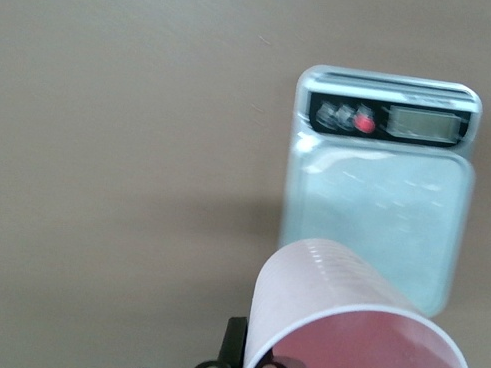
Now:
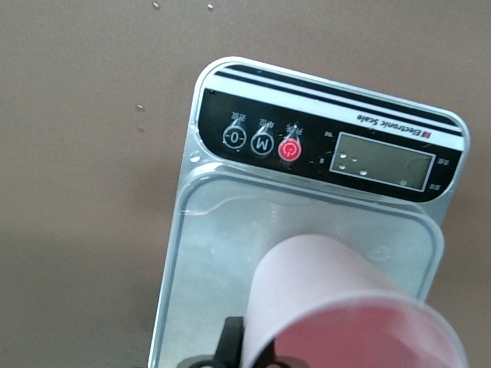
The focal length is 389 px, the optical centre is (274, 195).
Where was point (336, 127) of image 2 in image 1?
[392, 106]
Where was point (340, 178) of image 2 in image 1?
[399, 139]
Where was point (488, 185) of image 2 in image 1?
out of view
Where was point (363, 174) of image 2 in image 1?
[414, 135]
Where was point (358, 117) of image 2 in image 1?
[406, 98]
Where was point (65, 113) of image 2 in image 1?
[212, 121]
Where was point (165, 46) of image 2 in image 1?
[274, 69]
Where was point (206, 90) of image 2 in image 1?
[309, 92]
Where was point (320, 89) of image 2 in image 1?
[380, 83]
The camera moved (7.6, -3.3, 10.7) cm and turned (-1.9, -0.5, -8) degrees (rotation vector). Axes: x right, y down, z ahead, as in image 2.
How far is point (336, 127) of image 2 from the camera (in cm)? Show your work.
In image 1: (392, 106)
Lens distortion: small
Corrected for the turn = (392, 106) rotated by (1.9, 0.5, 8) degrees = (409, 110)
Shift in x = 409 - 336 = 73 px
Pixels from centre = 409 - 274 = 135 px
Depth = (focal length * move right - pixels from centre * move ahead) / shift = (389 * 7.6 - 135 * 10.7) / 73 = (2956.4 - 1444.5) / 73 = 1511.9 / 73 = 20.7 cm
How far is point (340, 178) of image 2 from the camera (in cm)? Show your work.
In image 1: (399, 139)
Lens distortion: small
Corrected for the turn = (399, 139) rotated by (1.9, 0.5, 8) degrees = (411, 144)
Shift in x = 411 - 340 = 71 px
Pixels from centre = 411 - 274 = 137 px
Depth = (focal length * move right - pixels from centre * move ahead) / shift = (389 * 7.6 - 137 * 10.7) / 71 = (2956.4 - 1465.9) / 71 = 1490.5 / 71 = 21.0 cm
